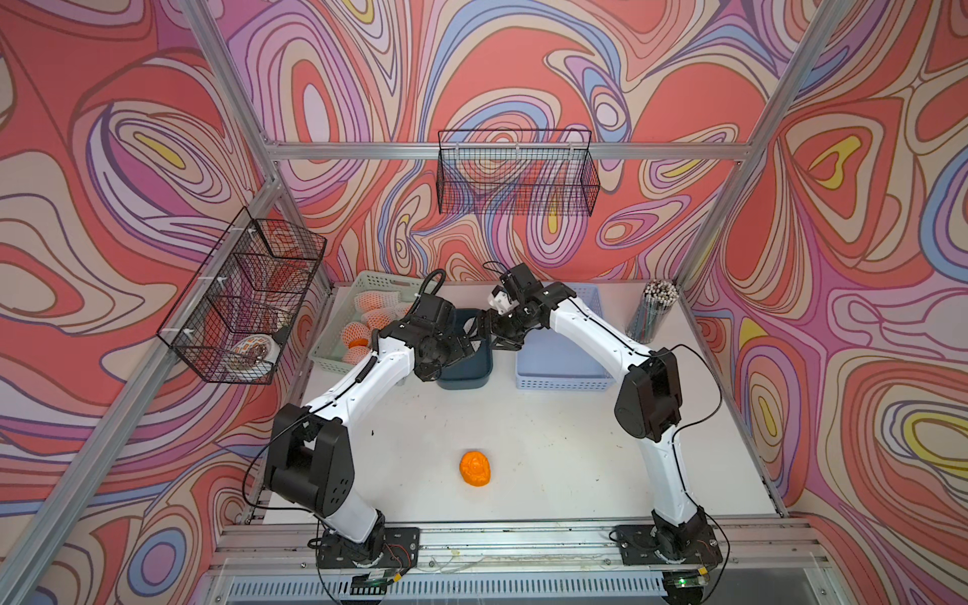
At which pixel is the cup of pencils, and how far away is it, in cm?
(657, 298), 94.2 cm
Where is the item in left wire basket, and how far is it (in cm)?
(255, 353), 71.5 cm
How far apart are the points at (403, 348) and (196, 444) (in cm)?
48.9
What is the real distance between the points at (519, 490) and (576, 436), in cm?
18.9
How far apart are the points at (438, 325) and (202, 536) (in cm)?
61.2
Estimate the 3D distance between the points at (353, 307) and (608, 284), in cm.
83.4
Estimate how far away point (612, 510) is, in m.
0.792
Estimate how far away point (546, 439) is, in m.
0.895
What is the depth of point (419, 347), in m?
0.607
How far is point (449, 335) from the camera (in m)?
0.798
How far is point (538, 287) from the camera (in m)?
0.745
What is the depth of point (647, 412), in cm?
55.5
